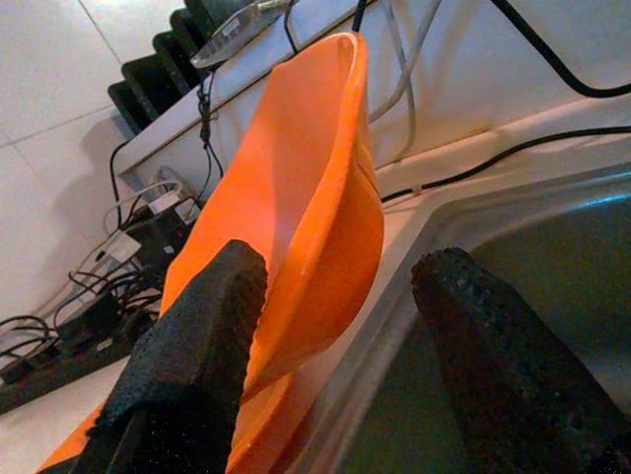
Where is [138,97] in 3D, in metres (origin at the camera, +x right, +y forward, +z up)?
(-0.314, 0.700, 0.243)

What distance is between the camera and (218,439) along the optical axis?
64 millimetres

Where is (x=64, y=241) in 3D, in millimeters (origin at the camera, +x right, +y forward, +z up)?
(-469, 735, -15)

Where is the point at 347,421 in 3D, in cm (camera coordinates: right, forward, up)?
(1.9, 22.5, -10.7)

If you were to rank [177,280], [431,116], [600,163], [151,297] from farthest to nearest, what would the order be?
[151,297] > [431,116] > [600,163] > [177,280]

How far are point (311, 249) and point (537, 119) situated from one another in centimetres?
35.6

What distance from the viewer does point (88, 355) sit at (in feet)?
1.664

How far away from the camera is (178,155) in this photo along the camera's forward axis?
70.6cm

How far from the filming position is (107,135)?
0.811 meters

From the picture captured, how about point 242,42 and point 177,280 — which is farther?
point 242,42

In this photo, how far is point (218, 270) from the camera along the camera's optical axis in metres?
0.084

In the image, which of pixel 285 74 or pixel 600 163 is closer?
pixel 285 74

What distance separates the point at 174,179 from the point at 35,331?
1.158ft

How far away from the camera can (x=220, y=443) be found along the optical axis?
0.210 ft

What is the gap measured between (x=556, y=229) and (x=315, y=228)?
0.275 metres

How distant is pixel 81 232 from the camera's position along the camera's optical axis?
2.470 ft

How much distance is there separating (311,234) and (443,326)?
0.122 ft

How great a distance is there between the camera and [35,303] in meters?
0.696

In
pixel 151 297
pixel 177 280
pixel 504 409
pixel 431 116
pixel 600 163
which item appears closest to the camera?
pixel 504 409

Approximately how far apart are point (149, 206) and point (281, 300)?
636 millimetres

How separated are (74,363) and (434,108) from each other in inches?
21.33

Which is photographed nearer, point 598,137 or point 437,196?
point 598,137

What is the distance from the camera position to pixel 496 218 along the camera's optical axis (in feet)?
1.078
